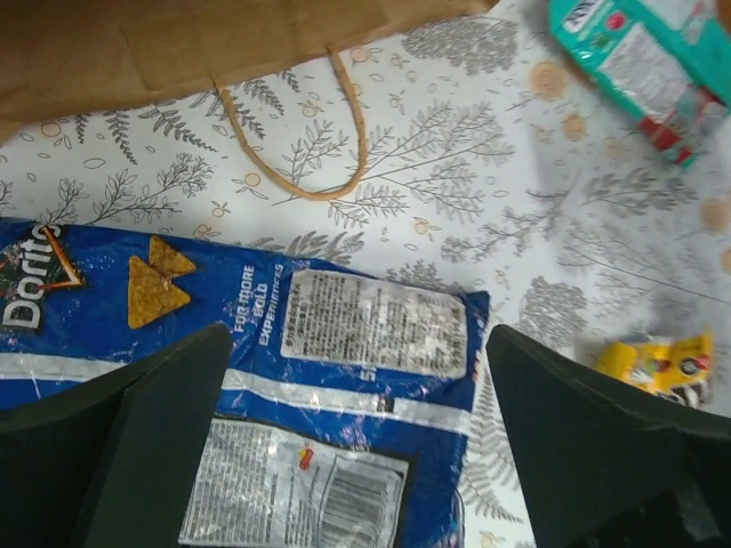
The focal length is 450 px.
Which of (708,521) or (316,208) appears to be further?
(316,208)

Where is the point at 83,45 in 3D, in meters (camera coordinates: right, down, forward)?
(-0.154, -0.128, 0.238)

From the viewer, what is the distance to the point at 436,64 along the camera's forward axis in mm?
298

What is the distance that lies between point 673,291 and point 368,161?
255 millimetres

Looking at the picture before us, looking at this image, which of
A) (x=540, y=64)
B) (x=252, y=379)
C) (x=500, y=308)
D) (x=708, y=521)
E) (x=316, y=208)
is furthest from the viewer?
(x=540, y=64)

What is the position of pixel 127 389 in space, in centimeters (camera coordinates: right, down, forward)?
(-5.0, 2.3, 9.1)

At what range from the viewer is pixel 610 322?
31.9 centimetres

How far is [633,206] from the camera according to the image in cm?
33.3

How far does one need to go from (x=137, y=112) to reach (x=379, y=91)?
14.4 centimetres

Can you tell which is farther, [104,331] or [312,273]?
[312,273]

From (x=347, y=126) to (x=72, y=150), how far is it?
15.4 centimetres

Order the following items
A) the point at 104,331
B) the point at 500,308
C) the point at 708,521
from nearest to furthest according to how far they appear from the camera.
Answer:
the point at 708,521
the point at 104,331
the point at 500,308

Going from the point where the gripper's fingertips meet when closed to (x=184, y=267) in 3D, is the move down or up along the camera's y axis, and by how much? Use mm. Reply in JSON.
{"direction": "up", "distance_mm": 25}

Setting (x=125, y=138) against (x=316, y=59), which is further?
(x=316, y=59)

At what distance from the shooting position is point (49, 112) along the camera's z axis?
0.23 meters

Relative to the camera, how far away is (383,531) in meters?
0.22

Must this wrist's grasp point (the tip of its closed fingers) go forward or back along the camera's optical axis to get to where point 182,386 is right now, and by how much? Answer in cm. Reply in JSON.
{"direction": "back", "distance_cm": 3.5}

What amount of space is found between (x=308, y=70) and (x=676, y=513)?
10.97 inches

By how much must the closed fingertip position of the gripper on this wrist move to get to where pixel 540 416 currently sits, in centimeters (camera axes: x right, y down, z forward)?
(4.7, 1.5, -3.9)

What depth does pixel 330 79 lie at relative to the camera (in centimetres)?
27.7

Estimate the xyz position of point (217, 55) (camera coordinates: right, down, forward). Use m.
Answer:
(-0.088, -0.132, 0.258)

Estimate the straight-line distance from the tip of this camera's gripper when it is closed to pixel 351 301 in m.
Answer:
0.09

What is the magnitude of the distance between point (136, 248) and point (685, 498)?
22.8 centimetres

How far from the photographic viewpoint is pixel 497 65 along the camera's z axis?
1.018ft

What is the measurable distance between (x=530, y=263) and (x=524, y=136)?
9.0 centimetres

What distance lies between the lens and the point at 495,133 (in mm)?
305

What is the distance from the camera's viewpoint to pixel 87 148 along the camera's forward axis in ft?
0.78
